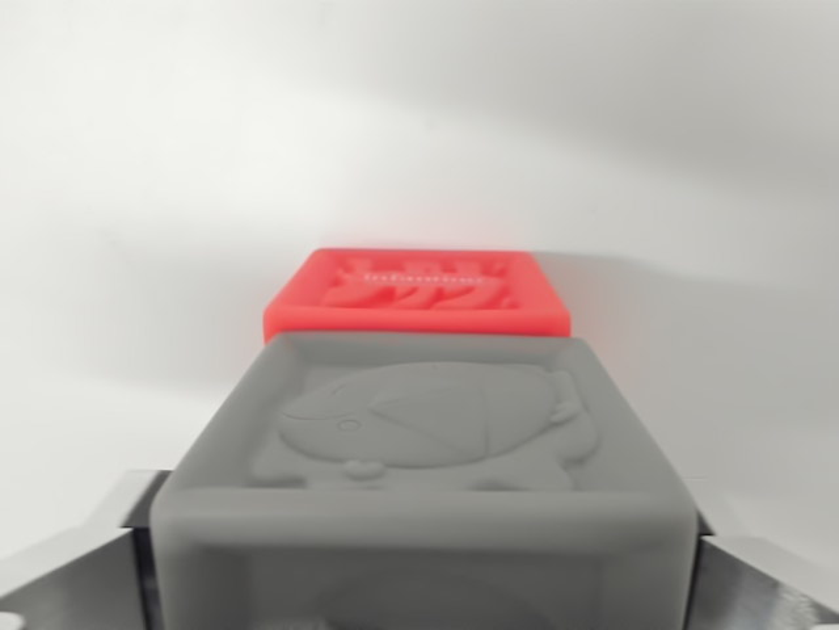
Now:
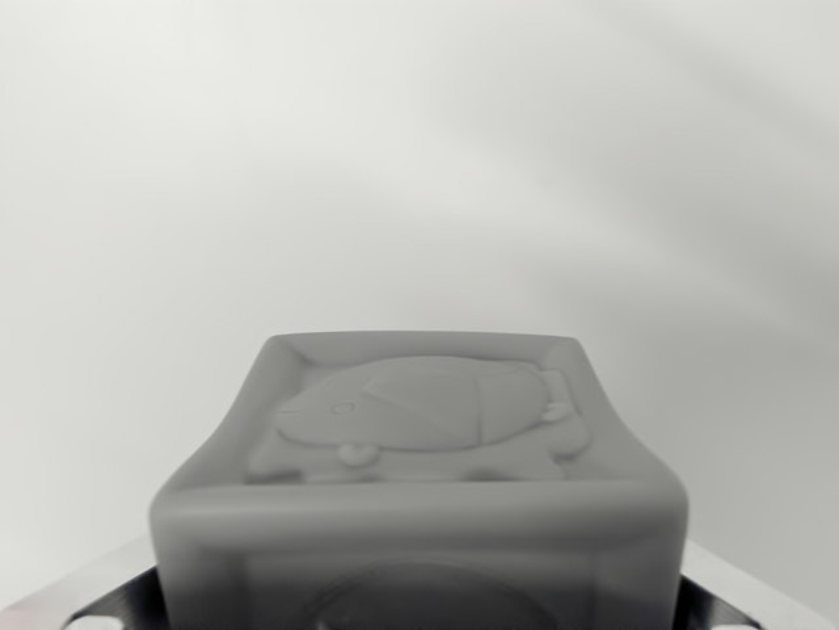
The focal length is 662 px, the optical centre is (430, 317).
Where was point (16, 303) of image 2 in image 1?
out of view
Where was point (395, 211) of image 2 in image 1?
out of view
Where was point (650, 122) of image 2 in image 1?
out of view
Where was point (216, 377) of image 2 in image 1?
out of view
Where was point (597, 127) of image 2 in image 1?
out of view
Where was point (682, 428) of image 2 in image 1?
out of view
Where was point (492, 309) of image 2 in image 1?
out of view
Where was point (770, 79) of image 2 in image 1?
out of view
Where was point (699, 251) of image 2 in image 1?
out of view
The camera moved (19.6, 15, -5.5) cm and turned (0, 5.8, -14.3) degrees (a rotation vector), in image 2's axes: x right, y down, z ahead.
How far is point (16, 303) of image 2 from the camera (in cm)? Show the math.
Same point in image 1: out of view, so can't triangulate
Estimated depth ≈ 26.7 cm
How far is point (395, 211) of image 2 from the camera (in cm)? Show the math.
Same point in image 1: out of view, so can't triangulate
Estimated depth ≈ 25.8 cm
